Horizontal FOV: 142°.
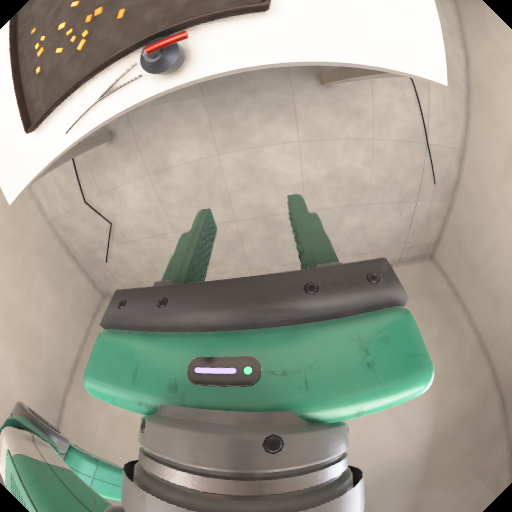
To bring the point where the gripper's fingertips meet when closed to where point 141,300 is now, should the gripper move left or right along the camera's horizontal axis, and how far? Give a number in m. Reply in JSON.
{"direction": "left", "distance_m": 0.039}

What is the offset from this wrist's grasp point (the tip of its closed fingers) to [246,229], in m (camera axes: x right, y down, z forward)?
(-0.059, -0.144, 1.213)

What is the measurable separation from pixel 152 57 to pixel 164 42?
36mm

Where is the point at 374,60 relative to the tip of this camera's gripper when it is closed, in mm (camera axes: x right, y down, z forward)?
(223, -329, 60)

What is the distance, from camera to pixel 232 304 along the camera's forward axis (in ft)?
0.20

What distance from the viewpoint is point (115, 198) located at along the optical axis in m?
1.16

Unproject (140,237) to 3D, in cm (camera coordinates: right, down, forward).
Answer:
(-87.7, -14.0, 139.1)

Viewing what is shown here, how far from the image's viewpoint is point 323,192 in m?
1.18

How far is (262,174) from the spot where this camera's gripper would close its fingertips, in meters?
1.05

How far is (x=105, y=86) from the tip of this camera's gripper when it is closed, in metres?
0.43

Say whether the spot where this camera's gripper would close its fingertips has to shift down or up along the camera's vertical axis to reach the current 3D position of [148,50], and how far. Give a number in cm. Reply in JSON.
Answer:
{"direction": "up", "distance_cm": 25.1}

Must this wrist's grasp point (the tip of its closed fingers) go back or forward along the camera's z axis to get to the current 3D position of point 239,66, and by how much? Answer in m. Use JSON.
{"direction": "forward", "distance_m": 0.095}

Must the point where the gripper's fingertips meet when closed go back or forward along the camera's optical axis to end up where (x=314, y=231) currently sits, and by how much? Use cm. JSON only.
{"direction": "back", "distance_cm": 4.8}

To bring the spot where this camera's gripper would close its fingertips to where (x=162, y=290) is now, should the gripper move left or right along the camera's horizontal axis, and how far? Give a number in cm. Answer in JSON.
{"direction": "left", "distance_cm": 3.1}

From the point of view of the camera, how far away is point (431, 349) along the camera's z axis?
94.6 cm

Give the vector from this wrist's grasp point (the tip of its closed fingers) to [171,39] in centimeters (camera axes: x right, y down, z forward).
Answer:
(-10.8, -25.6, -0.3)

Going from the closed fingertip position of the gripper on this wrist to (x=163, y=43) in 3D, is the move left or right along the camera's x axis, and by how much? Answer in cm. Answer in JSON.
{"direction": "left", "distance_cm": 12.1}

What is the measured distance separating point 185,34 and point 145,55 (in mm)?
67

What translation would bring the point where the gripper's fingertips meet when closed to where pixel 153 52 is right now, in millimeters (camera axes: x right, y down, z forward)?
(-141, -256, 12)
